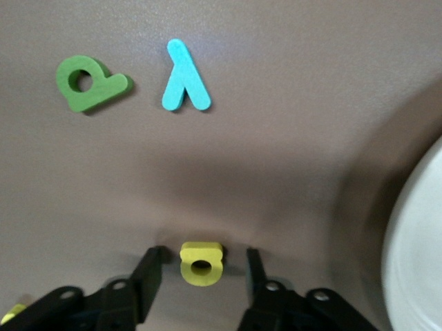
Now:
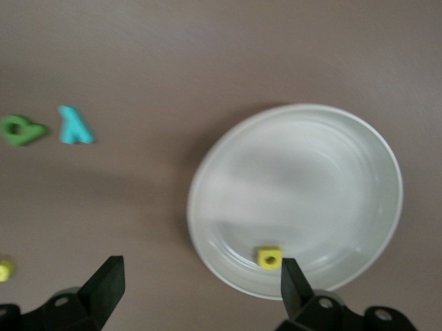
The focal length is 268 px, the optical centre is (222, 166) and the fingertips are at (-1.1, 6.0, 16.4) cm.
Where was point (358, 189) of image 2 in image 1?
out of view
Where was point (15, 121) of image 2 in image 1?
[86, 66]
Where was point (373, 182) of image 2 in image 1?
out of view
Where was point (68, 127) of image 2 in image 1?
[175, 80]
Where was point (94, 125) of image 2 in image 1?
[210, 80]
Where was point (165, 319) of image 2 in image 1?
out of view
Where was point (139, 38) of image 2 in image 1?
out of view
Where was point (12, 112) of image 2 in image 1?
[77, 51]
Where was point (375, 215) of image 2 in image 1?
out of view
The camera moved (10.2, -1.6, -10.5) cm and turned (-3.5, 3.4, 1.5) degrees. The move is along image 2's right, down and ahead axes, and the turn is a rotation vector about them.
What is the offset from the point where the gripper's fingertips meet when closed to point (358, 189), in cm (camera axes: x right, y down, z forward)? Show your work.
Match in image 1: out of view, so can't triangulate
Depth ≈ 26.3 cm
Right of the camera ≈ 13.5 cm
Down from the camera ≈ 2.3 cm
From the fingertips = (right, down, depth) - fingertips = (13.5, 2.3, 26.3) - (-1.1, 6.0, 16.4) = (14.6, -3.7, 9.9) cm
Is that point where the fingertips would close? no
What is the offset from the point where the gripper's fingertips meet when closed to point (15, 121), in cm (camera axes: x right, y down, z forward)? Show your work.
Match in image 1: (86, 66)
Lens distortion: small
With the camera's turn undone = (86, 66) rotated by (3.5, -3.4, -1.5) degrees = (59, 47)
Shift in y = 47 - 121 = -74 px
Pixels from centre = 47 - 166 = -119 px
Depth = (focal length × move down - pixels from centre × move ahead) / shift = (268 × (-1.6) - (-119) × (-10.5)) / (-74) = (-428.8 - 1249.5) / (-74) = -1678.3 / (-74) = 22.7 cm
Right of the camera ≈ -17.8 cm
Down from the camera ≈ -3.9 cm
From the fingertips = (right, down, depth) - fingertips = (-17.8, -3.9, 22.7) - (-1.1, 6.0, 16.4) = (-16.7, -9.9, 6.3) cm
Is that point where the fingertips would close? no
